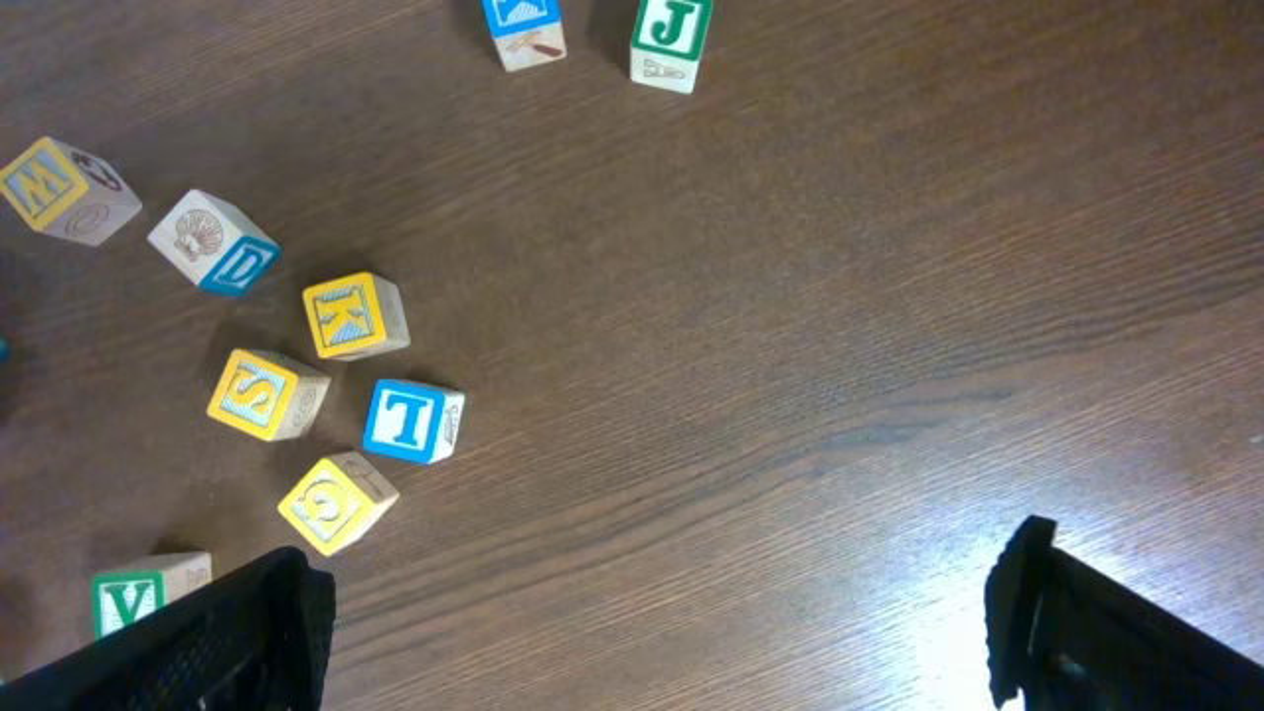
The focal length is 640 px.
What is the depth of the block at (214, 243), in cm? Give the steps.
Real size ≈ 3.4 cm
Edges: (186, 274), (243, 214)
Size in pixels = √((243 - 186)² + (274 - 214)²) = 83 px
Distance from the camera = focal length · real size / size in pixels = 640 · 3.4 / 83 = 26.2 cm
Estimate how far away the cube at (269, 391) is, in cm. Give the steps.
Real size ≈ 3.3 cm
Edges: (252, 433), (284, 359)
Size in pixels = √((284 - 252)² + (433 - 359)²) = 81 px
Distance from the camera = focal length · real size / size in pixels = 640 · 3.3 / 81 = 26.1 cm
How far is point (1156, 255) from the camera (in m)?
0.297
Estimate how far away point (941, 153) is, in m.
0.301
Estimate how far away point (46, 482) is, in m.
0.296
